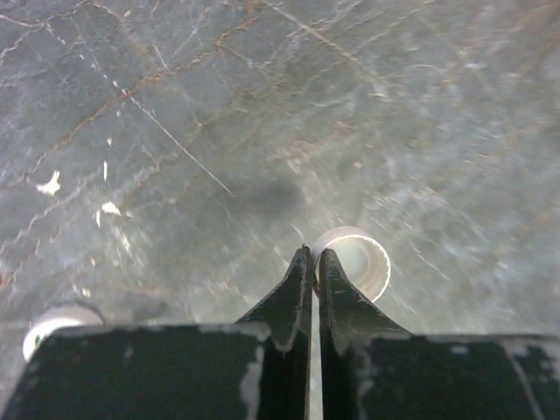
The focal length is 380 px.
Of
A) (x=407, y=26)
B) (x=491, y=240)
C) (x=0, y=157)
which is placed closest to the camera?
(x=0, y=157)

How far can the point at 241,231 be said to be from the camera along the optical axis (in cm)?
19.6

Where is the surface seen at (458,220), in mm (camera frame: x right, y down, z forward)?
(110, 6, 222)

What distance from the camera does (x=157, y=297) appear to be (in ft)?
0.641

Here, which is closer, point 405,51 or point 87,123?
point 87,123

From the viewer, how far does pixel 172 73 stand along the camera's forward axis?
0.567 ft

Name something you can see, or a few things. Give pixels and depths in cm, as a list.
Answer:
- white bottle cap (356,262): 14.6 cm

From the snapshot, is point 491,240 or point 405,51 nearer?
point 405,51

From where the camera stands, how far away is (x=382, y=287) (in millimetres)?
144

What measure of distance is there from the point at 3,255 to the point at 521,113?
280 millimetres

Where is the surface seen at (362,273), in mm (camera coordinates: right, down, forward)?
(33, 25, 147)

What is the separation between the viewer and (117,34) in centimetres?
16.5

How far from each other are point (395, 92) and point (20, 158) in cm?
17.5

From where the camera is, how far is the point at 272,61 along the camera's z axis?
0.590ft

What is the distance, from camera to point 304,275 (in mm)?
113

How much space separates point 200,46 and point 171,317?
13.1cm

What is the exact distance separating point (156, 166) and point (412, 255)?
0.491 ft

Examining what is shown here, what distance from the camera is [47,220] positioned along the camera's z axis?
0.177 metres
